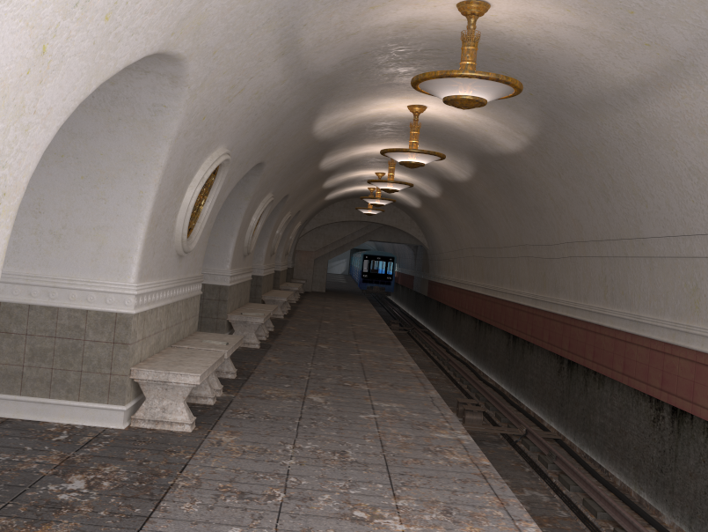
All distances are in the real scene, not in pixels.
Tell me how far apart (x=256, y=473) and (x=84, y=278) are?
7.47 feet

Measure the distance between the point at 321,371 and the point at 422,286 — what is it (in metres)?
23.4

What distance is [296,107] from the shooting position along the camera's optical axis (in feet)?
31.3

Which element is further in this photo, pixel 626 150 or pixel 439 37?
pixel 626 150

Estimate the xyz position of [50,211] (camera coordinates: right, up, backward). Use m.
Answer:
(-2.58, 0.46, -6.51)

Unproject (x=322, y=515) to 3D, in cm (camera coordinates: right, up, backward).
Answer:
(-20, -156, -492)

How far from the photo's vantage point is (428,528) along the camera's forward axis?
16.1 feet

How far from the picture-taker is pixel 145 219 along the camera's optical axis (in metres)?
6.53

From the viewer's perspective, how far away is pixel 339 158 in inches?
673

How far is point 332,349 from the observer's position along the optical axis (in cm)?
1355

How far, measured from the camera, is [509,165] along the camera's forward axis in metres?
13.4

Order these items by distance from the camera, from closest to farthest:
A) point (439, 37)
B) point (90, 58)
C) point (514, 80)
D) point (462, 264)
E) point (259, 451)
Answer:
1. point (90, 58)
2. point (259, 451)
3. point (514, 80)
4. point (439, 37)
5. point (462, 264)

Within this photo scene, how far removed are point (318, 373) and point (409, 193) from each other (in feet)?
48.9

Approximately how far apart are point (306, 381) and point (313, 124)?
3.82 metres

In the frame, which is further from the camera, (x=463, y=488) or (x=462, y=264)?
(x=462, y=264)

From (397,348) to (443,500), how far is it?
9.18 metres

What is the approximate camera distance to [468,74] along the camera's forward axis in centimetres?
661

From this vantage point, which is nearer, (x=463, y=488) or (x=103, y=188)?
(x=463, y=488)

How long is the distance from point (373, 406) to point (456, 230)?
14.8m

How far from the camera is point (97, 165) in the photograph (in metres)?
6.36

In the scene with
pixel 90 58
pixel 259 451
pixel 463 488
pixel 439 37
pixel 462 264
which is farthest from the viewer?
pixel 462 264

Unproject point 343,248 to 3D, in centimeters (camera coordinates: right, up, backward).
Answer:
(-46, 74, -3361)

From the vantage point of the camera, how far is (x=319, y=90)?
367 inches
